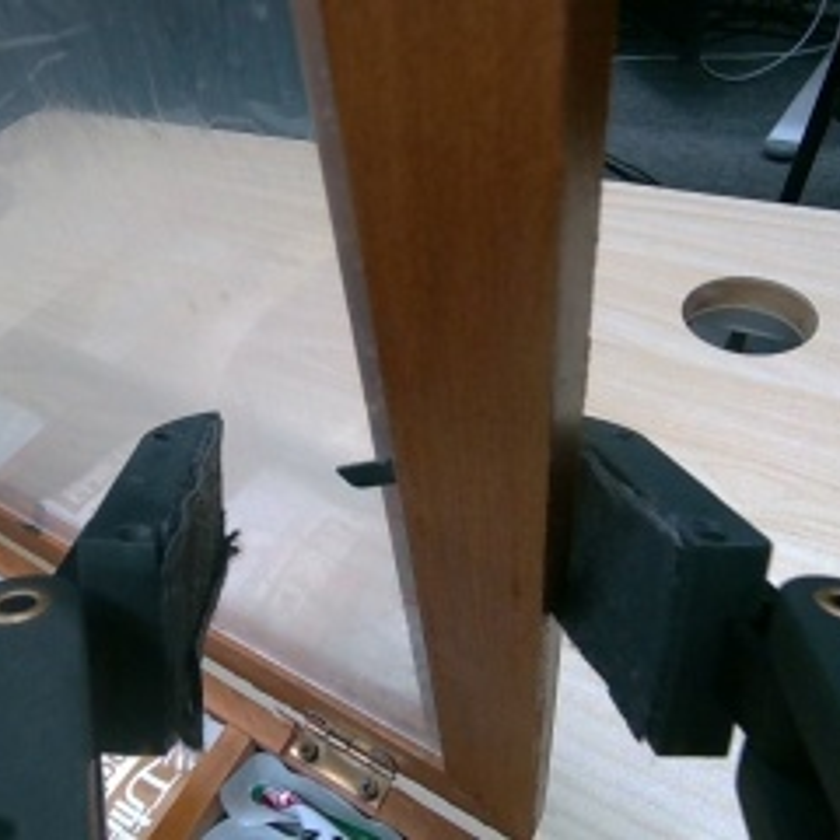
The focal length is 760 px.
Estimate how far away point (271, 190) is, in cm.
6.6
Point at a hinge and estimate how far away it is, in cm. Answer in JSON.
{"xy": [341, 761], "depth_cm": 17.1}
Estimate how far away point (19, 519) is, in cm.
22.0
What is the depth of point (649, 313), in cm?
32.4
